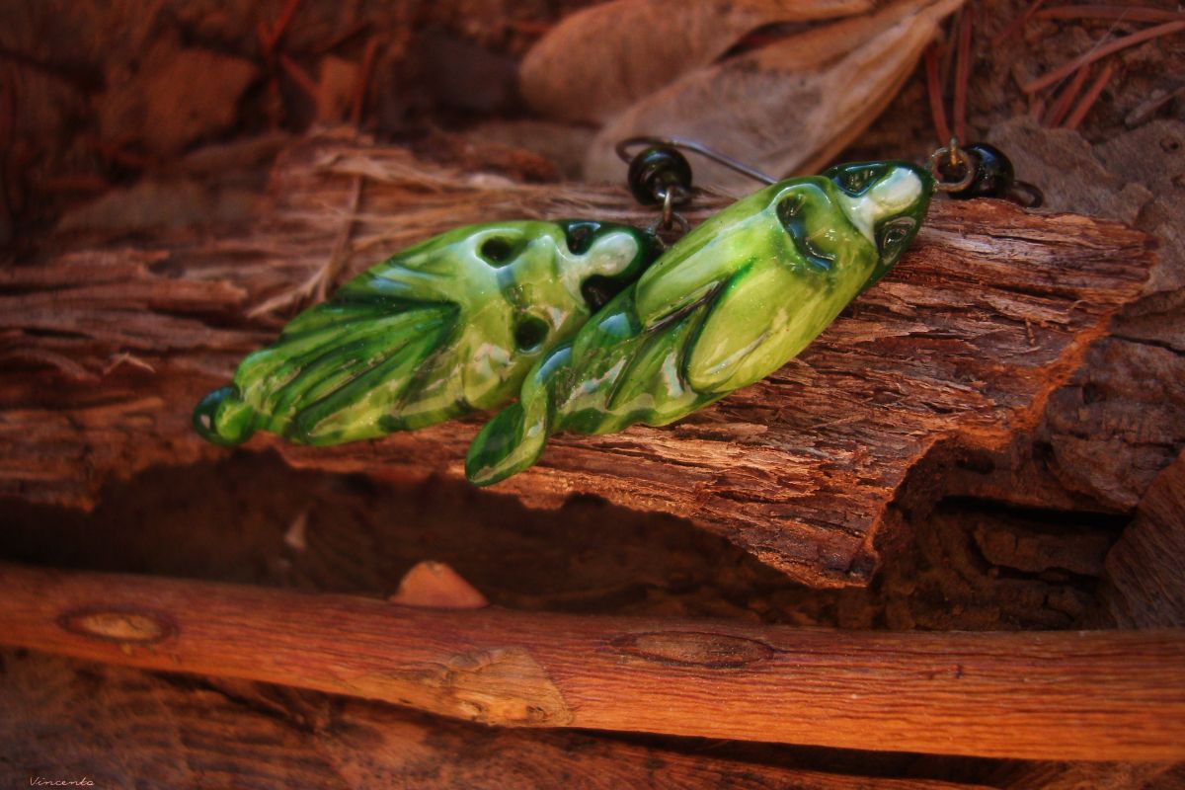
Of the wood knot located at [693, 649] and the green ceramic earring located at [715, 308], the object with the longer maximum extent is the green ceramic earring.
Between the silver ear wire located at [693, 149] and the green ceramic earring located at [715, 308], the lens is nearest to the green ceramic earring.
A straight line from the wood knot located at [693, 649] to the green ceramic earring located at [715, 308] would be 0.03 m long.
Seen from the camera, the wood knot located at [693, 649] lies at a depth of 0.11 m.
